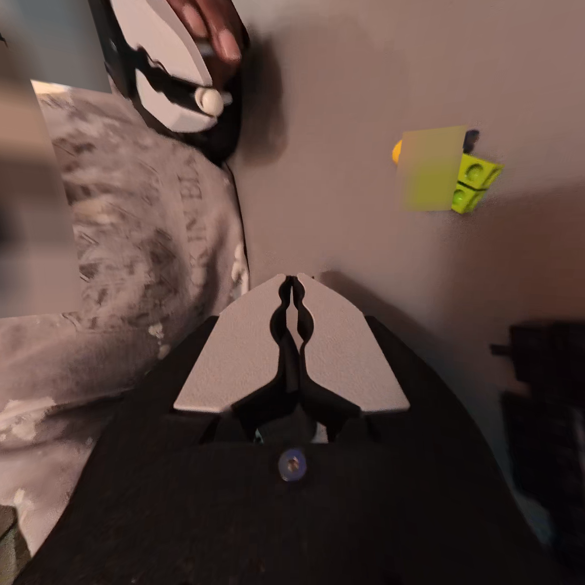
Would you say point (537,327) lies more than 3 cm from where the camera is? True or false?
True.
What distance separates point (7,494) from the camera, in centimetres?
The camera is 23.0 cm from point (7,494).
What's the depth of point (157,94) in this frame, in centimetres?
I'd estimate 16.9 cm.
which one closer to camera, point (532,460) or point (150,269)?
Point (532,460) is nearer the lens.
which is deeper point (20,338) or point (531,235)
Point (20,338), by depth.
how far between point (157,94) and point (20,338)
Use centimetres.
approx 26.6 cm
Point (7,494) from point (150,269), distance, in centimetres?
I get 24.9 cm.
